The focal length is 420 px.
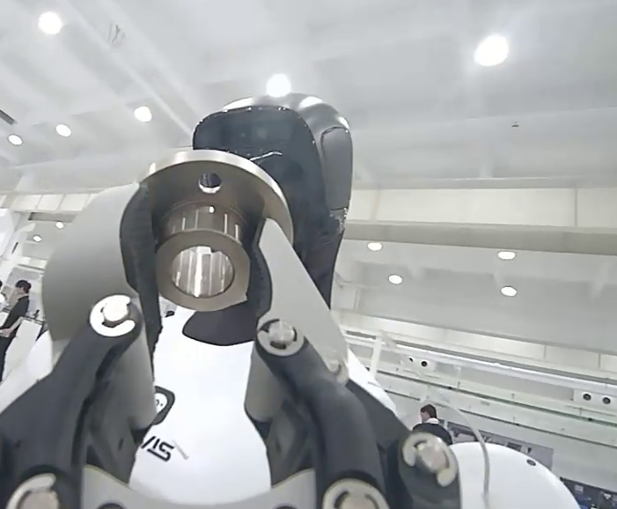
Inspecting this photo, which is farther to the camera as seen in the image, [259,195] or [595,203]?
[595,203]

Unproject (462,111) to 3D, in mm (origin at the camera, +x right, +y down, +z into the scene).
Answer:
(1350, -1279, 4084)

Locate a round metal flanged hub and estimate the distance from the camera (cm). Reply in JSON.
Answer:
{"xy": [205, 236], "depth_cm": 11.9}

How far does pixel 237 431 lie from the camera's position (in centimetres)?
32.0

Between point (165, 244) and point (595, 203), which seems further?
point (595, 203)

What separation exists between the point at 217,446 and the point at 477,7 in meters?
3.725

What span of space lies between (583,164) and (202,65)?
12.013ft

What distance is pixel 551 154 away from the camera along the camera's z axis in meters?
4.301

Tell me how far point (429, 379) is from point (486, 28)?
171.42 inches

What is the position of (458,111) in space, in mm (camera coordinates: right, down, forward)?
(1318, -1284, 4095)

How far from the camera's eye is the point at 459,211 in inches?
188.44

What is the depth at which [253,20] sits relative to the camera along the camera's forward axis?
357.6 cm

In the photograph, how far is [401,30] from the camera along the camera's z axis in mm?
3498

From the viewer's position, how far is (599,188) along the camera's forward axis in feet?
15.013

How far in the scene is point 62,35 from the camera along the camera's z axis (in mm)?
3833

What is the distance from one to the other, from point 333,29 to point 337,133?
357.8 centimetres

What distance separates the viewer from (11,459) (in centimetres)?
6.1

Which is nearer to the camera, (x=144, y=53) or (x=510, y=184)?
(x=144, y=53)
